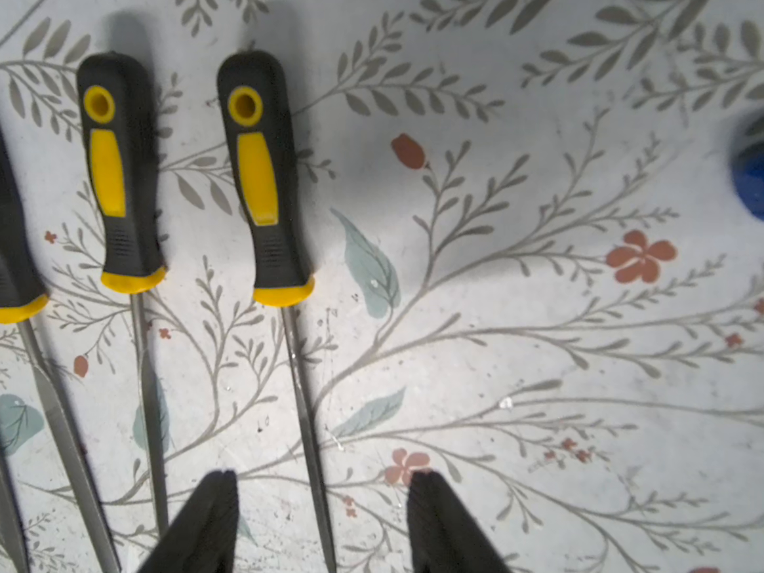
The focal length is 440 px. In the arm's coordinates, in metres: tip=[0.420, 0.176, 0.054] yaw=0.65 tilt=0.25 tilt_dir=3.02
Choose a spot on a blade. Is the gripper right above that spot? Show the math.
Blade: pixel (64, 433)
Spot straight below the gripper: (356, 371)
Gap right in the image ≈ -0.109 m
Gap up in the image ≈ -0.035 m
Image right, in the arm's axes = (cos(yaw), sin(yaw)) = (cos(0.65), sin(0.65)) = (0.796, 0.605)
Image up, in the arm's axes = (-sin(yaw), cos(yaw)) = (-0.605, 0.796)
Move = gap right * image right + gap up * image up = -0.109 * (0.796, 0.605) + (-0.035) * (-0.605, 0.796) = (-0.066, -0.094) m
Target = tip + move = (0.420, 0.176) + (-0.066, -0.094) = (0.354, 0.082) m
Length of the move = sqrt((-0.066)^2 + (-0.094)^2) = 0.115 m
Lined up (within 0.02 m)? 0.115 >= 0.02, so no
